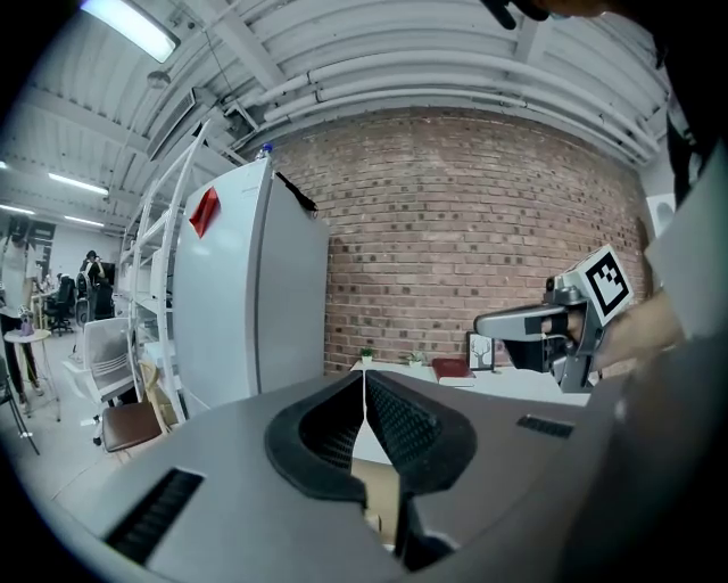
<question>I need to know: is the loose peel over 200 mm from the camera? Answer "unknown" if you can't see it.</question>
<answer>unknown</answer>
